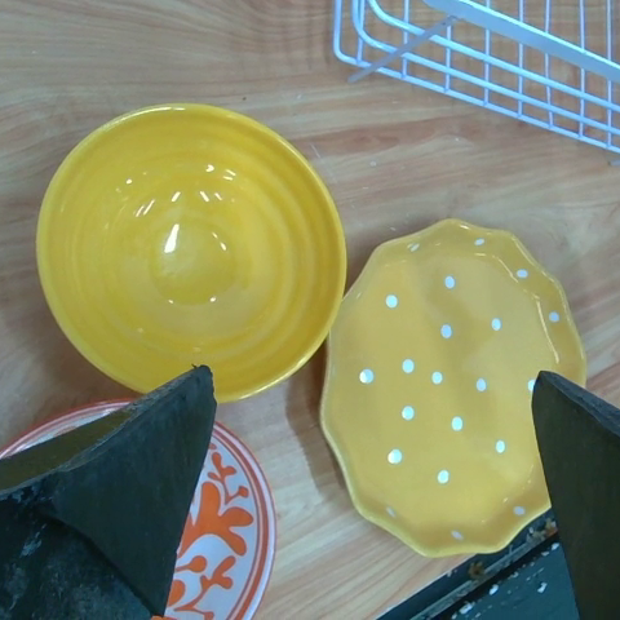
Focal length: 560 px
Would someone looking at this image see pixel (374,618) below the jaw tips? Yes.
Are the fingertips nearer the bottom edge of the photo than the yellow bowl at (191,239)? Yes.
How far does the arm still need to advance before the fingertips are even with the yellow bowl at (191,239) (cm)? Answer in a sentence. Measured along the approach axis, the fingertips are short of the yellow bowl at (191,239) by 10.8 cm.
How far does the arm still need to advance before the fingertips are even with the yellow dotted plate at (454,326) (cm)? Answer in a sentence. Measured along the approach axis, the fingertips are short of the yellow dotted plate at (454,326) by 12.9 cm.
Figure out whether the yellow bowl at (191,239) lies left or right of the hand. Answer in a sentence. The lateral correction needed for the yellow bowl at (191,239) is to the left.
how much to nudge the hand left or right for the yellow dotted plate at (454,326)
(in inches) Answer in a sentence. Measured sideways from the fingers, the position of the yellow dotted plate at (454,326) is 1.9 in to the right.
